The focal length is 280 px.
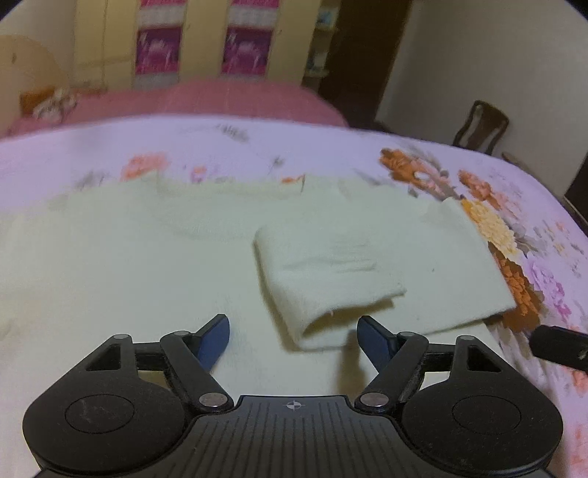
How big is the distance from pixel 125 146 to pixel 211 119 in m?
0.130

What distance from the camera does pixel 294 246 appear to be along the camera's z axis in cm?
17.7

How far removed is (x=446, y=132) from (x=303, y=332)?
9.362 ft

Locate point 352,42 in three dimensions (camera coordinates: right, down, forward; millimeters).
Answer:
(578, -2290, 2206)

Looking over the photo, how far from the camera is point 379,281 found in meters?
0.164

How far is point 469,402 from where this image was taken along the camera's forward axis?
0.172ft

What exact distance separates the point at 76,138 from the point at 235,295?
342 millimetres

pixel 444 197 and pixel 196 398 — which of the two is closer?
pixel 196 398

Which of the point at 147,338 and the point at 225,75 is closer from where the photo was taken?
the point at 147,338

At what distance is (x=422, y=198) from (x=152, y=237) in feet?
0.941

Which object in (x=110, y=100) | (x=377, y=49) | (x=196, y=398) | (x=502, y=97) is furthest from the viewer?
(x=377, y=49)

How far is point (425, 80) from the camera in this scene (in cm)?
226.2

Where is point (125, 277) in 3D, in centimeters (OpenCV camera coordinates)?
(-10.5, 1.1, 14.4)

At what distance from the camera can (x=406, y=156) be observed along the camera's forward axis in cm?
39.1

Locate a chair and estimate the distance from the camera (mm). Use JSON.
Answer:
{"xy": [481, 125], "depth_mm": 1742}

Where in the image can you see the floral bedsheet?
(544,257)

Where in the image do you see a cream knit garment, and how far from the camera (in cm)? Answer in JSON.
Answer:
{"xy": [129, 265], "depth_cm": 15.1}

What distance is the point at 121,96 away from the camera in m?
1.239

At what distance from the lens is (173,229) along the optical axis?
182 millimetres

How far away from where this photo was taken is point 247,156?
0.288 meters
